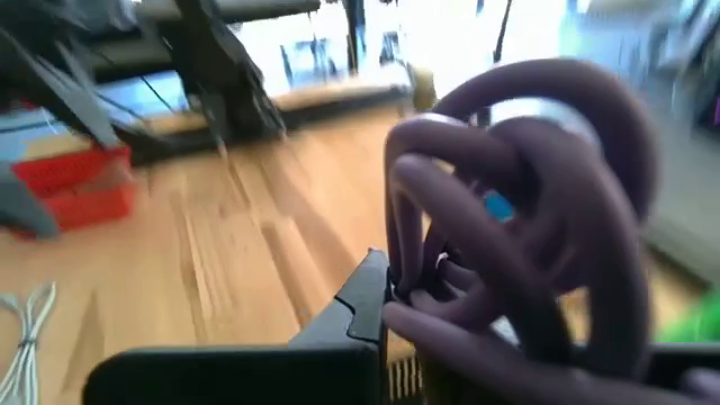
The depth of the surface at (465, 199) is 6.1 cm.
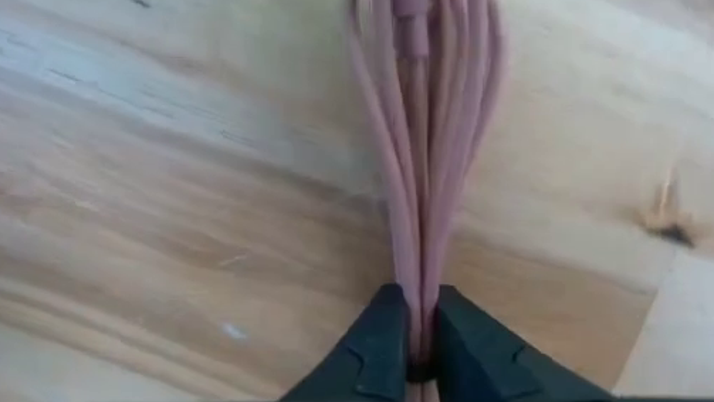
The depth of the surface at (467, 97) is 10.3 cm.
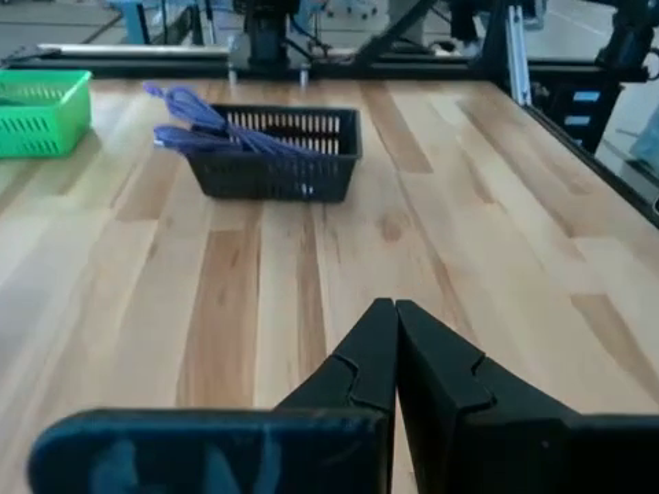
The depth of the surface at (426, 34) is 83.2 cm.
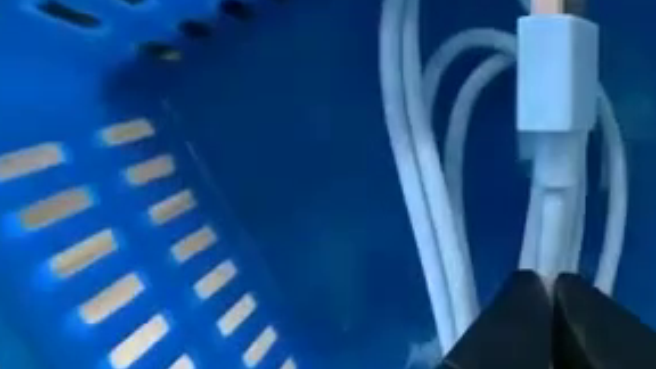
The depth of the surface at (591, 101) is 10.8 cm.
